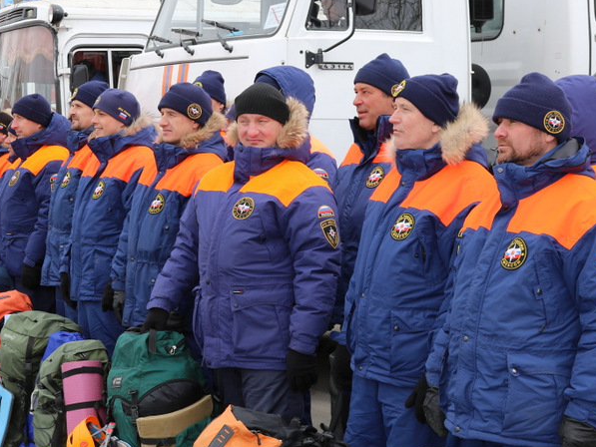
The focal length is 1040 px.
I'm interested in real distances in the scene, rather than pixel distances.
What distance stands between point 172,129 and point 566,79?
2289mm

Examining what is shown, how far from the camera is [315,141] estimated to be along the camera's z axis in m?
5.68

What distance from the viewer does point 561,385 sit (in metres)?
3.58

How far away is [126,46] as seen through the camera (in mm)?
11572

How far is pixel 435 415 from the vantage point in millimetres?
3854

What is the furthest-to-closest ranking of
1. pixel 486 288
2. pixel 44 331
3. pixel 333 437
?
pixel 44 331 → pixel 333 437 → pixel 486 288

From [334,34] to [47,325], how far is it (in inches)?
116

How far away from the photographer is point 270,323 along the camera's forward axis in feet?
15.1

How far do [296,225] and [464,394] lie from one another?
1231 millimetres

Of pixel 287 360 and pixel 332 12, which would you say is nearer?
pixel 287 360

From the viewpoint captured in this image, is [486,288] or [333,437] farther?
[333,437]

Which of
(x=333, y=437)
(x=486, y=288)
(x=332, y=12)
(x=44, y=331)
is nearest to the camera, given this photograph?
(x=486, y=288)

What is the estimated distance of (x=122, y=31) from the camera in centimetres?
1157

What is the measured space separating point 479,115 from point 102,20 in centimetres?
782

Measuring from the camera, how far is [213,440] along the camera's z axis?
13.4ft

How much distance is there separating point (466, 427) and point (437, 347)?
328mm

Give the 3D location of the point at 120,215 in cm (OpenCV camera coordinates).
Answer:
(-108, -5, 629)

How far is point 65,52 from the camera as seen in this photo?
11283 mm

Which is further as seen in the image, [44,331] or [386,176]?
[44,331]

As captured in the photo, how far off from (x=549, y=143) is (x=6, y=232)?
15.3 ft

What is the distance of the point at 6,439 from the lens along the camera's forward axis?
557 cm

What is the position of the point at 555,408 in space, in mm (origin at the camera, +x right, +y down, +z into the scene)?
(851, 617, 3567)

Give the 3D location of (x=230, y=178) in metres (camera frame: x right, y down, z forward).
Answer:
(-0.32, -0.21, 4.91)
